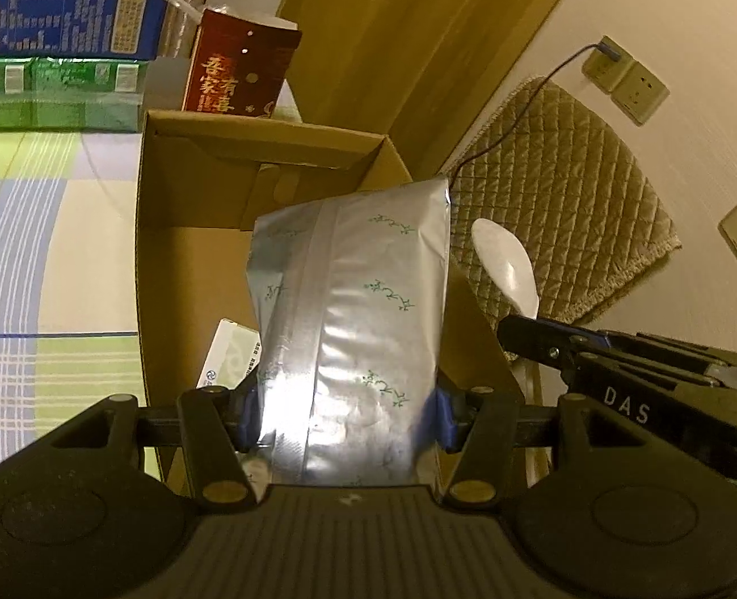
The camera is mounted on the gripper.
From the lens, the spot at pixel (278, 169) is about 14 inches away.
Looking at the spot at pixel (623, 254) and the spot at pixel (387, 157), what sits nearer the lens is the spot at pixel (387, 157).
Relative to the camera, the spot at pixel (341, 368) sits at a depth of 5 inches.
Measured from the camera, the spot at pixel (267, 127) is 12 inches away.
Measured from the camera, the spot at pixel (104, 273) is 12 inches away.
